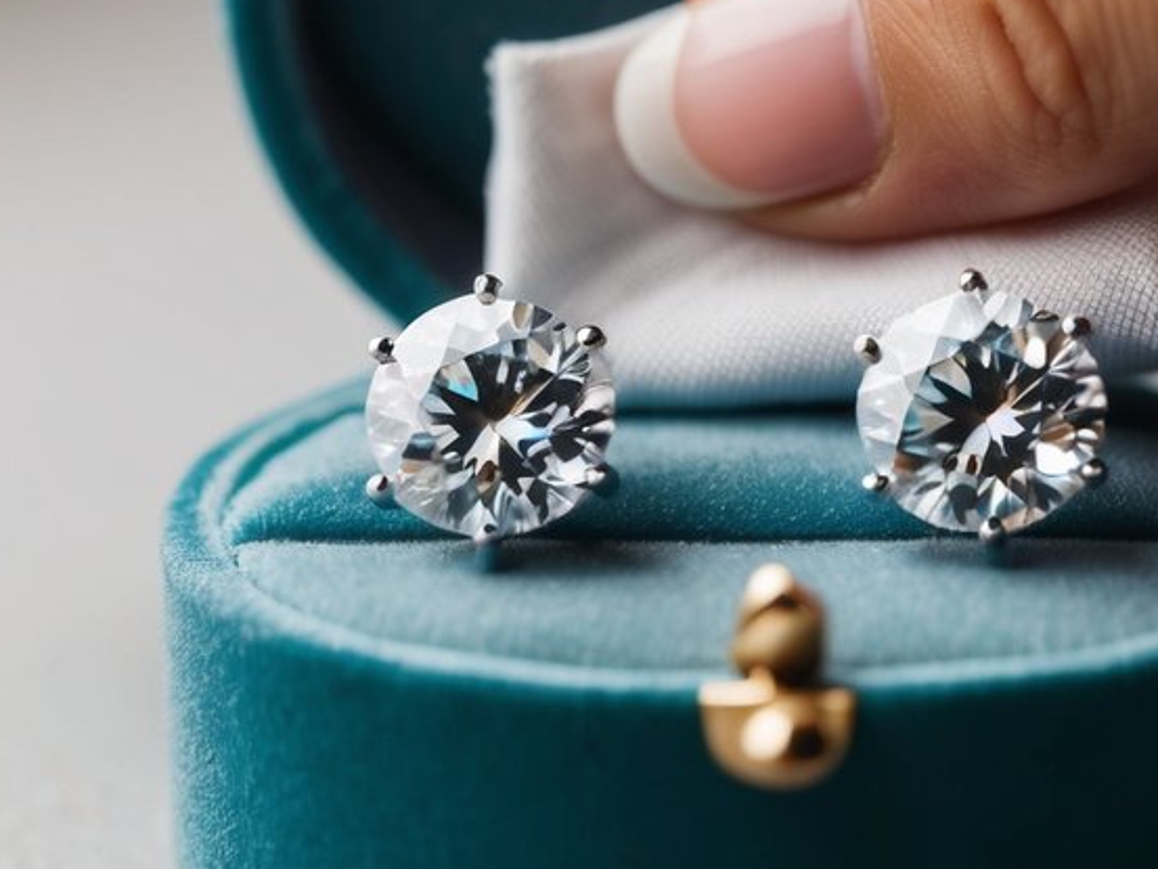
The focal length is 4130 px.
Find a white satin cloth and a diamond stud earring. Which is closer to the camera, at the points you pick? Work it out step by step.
White satin cloth: pixel (819, 292), depth ≈ 24.3 cm
Diamond stud earring: pixel (981, 411), depth ≈ 22.1 cm
Comparison: 22.1 < 24.3
Closer: diamond stud earring
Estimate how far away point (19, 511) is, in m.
0.308
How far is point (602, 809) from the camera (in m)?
0.209
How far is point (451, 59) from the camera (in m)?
0.282
